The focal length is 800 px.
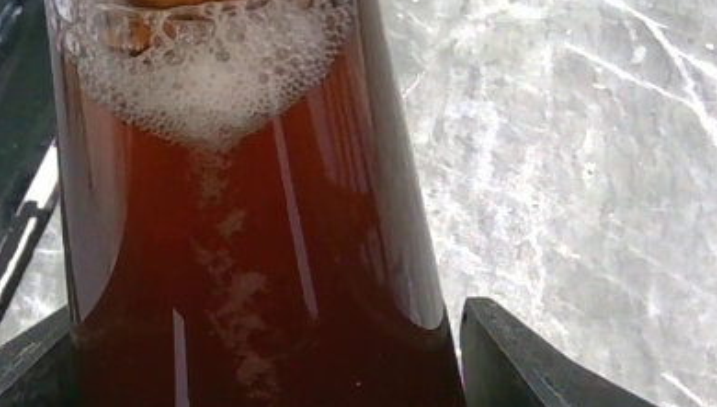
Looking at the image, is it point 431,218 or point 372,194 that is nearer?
point 372,194

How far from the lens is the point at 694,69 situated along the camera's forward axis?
33.8 centimetres

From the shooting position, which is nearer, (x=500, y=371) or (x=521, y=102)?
(x=500, y=371)

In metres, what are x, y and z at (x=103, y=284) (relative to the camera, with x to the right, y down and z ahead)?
(-0.034, 0.011, 0.105)

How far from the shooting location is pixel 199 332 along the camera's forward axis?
0.328 ft

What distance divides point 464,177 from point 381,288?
8.81 inches

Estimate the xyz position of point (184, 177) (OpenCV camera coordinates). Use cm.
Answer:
(-2.1, -0.3, 9.4)

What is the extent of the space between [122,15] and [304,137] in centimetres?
2.5

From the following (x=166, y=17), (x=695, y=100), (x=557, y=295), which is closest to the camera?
(x=166, y=17)

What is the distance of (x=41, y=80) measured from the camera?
1.170 feet

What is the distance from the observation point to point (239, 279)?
0.322 ft

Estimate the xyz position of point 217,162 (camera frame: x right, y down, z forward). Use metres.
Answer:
(-0.017, -0.005, 0.094)

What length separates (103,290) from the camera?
0.344 feet

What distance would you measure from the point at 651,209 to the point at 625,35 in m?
0.080

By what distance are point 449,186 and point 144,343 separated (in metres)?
0.232

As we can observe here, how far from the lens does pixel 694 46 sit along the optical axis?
34.2 centimetres

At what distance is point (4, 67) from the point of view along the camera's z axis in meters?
0.360

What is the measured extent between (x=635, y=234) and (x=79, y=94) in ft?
0.846

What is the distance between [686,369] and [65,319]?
0.773 ft

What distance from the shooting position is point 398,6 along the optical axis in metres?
0.361

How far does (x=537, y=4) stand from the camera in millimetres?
357

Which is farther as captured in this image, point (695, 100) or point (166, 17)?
point (695, 100)

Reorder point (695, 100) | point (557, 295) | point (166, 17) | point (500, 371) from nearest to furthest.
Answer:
point (166, 17), point (500, 371), point (557, 295), point (695, 100)
